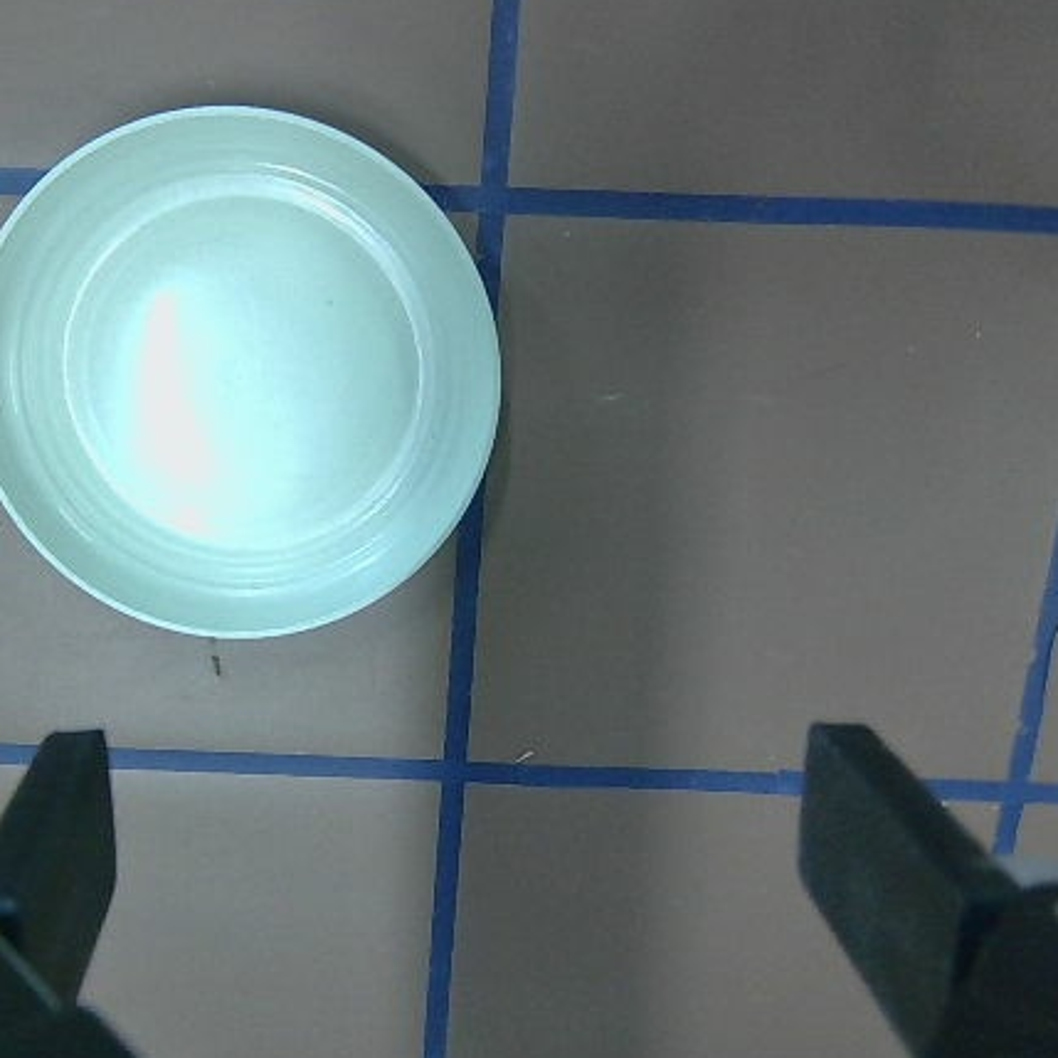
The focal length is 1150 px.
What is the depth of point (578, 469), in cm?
46.0
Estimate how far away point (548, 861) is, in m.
0.506
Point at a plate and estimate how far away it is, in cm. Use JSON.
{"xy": [235, 356], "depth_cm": 44.5}
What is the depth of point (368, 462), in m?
0.453
